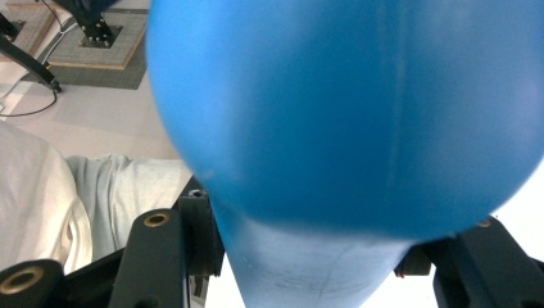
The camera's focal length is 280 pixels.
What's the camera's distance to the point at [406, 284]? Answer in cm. About 26.2 centimeters
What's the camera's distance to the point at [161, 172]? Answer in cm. About 46.5 centimeters
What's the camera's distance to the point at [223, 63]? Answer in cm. About 4.5 centimeters
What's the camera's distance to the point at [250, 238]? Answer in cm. About 6.1 centimeters
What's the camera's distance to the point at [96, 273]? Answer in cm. About 6.8 centimeters
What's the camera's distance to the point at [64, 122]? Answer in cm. About 121.6 centimeters
